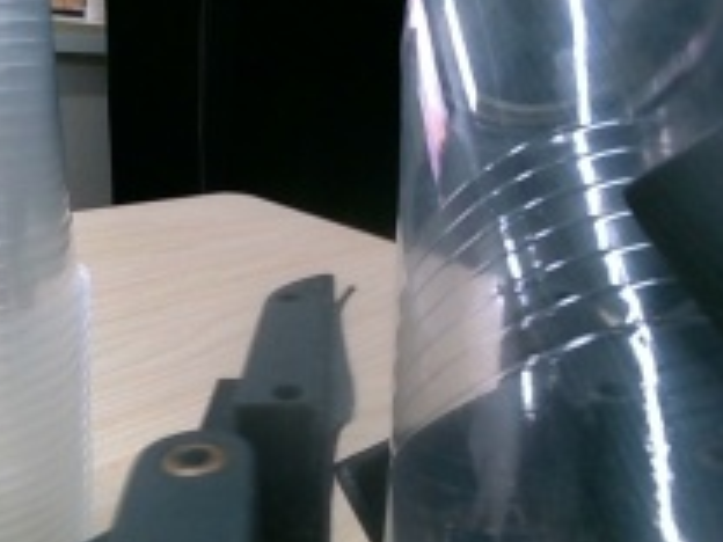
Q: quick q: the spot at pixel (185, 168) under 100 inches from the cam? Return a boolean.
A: True
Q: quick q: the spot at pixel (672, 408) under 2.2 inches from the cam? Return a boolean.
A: False
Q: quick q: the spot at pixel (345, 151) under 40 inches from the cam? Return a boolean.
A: False
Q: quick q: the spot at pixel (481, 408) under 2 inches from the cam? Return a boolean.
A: False
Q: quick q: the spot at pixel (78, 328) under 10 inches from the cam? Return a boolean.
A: True
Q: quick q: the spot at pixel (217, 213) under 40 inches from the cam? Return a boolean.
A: True
